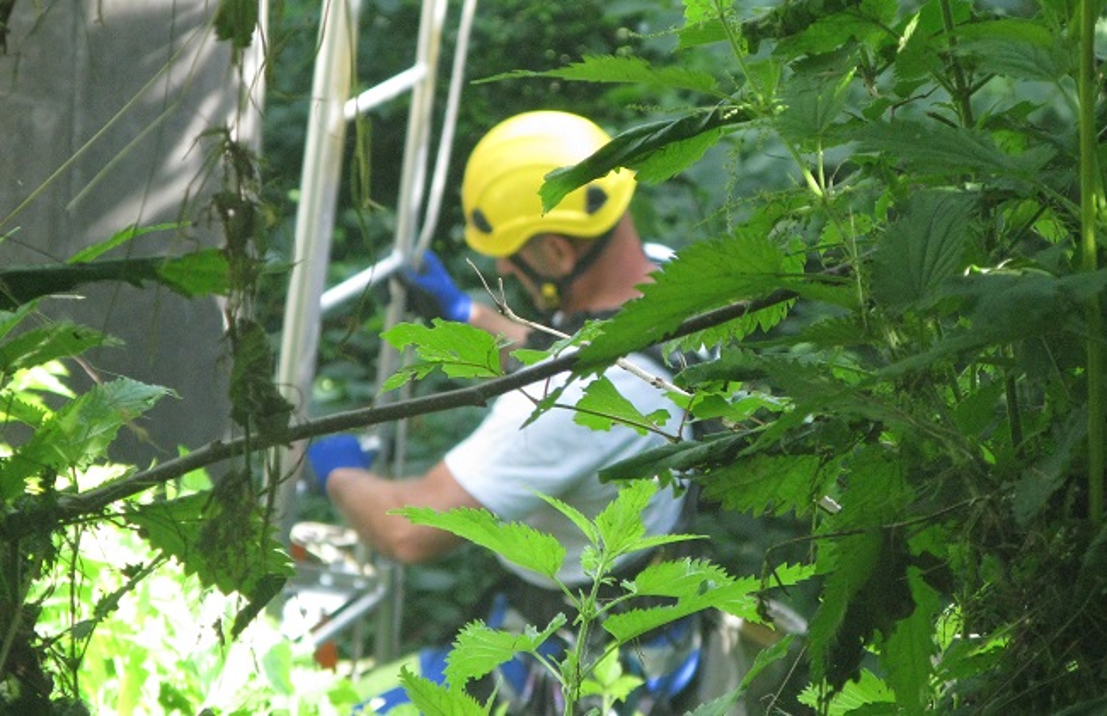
Could you check which is nearer to the camera, the yellow safety helmet or the nettle leaf at (625, 74)? Tell me briefly.
The nettle leaf is nearer the lens.
need distance the yellow safety helmet at (523, 178) to the nettle leaf at (625, 74)
Tell me briefly.
Just about 2.21 meters.
Give the depth of point (220, 99) relative to the camera. Tell me briefly.
Estimated at 2.13 meters.
Give me the depth of point (142, 23). Tell me briefly.
It's about 2.09 meters away.
